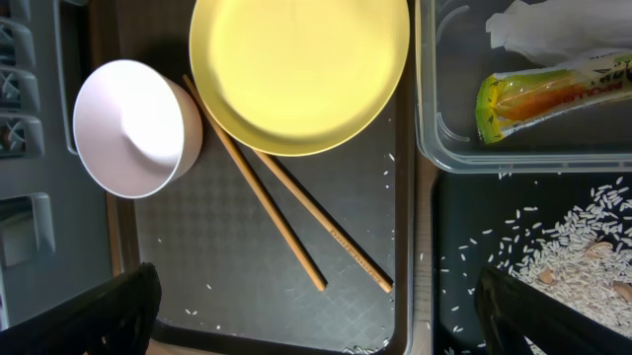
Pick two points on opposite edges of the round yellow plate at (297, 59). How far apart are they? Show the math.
True span ≈ 17.6 cm
Opposite edges: (195, 77), (399, 77)
Span in the image = 399 - 195 = 204 px
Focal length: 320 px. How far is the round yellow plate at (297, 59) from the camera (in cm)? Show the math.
Depth = focal length × true span / span in the image = 320 × 17.6 / 204 = 27.6 cm
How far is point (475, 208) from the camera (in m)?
0.26
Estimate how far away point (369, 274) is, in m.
0.28
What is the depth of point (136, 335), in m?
0.09
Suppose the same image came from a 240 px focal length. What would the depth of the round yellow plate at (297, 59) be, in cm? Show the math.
Depth = focal length × true span / span in the image = 240 × 17.6 / 204 = 20.7 cm
